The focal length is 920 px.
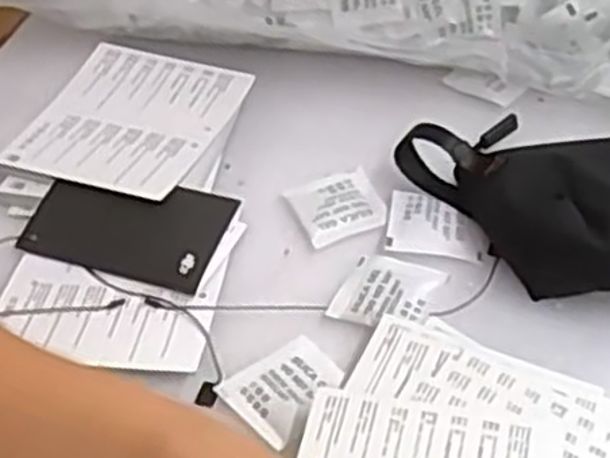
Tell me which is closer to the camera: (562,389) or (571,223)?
(562,389)

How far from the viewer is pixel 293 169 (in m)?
0.451

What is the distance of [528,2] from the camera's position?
447 millimetres

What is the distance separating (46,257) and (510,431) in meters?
0.221

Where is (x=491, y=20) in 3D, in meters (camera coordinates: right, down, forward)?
(0.093, -0.103, 0.454)

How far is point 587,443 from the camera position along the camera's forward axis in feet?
1.020

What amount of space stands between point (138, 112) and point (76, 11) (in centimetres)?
8.0

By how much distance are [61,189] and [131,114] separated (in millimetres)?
58

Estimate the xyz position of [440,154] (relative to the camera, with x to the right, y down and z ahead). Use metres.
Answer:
(0.065, -0.035, 0.434)

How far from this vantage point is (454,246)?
405 mm

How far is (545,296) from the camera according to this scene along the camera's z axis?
15.00 inches

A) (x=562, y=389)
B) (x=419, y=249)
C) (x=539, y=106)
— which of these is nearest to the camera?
(x=562, y=389)

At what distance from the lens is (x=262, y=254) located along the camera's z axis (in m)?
0.417

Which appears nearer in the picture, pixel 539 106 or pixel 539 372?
pixel 539 372

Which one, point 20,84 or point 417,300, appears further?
point 20,84

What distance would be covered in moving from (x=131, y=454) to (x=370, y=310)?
173mm

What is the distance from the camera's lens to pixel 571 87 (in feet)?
1.462

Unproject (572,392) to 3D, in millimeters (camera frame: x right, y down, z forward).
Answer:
(98, 60, 329)

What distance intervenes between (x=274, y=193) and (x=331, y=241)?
0.137 ft

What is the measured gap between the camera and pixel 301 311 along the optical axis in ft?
1.267

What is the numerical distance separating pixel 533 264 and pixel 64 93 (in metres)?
0.259

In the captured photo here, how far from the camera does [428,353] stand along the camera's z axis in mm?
347

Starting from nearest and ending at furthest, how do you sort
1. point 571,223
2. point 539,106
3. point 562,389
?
1. point 562,389
2. point 571,223
3. point 539,106
